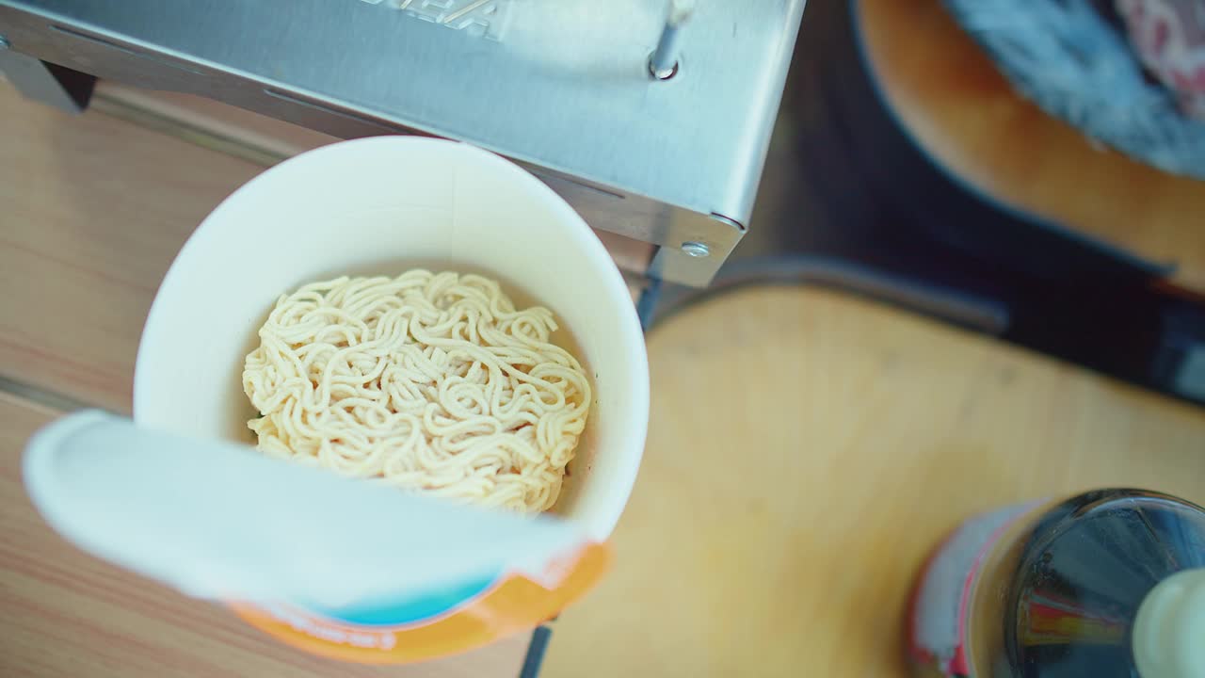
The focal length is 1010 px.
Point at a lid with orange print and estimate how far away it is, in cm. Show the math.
Location: (304, 541)
Edge pixels: (24, 470), (573, 600)
Size in the image = sqrt((573 - 24)**2 + (600 - 470)**2) = 564 px
True size ~ 9.1 cm
Depth = focal length * true size / size in the image = 1010 * 9.1 / 564 = 16.3 cm
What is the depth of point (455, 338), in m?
0.230
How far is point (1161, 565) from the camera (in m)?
0.211
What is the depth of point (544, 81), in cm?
21.9
